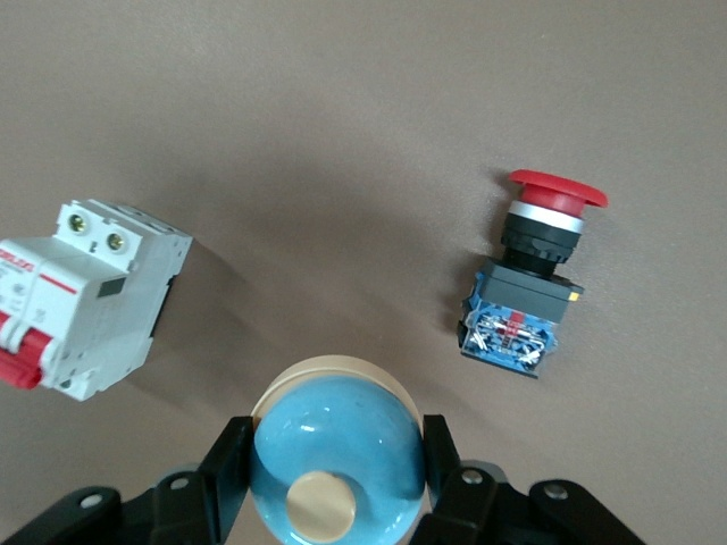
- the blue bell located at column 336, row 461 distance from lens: 126 mm
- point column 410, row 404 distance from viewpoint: 150 mm
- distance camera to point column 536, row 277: 169 mm
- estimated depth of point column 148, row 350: 220 mm
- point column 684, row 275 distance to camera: 189 mm
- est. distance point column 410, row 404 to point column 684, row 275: 136 mm
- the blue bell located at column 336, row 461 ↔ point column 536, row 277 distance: 101 mm
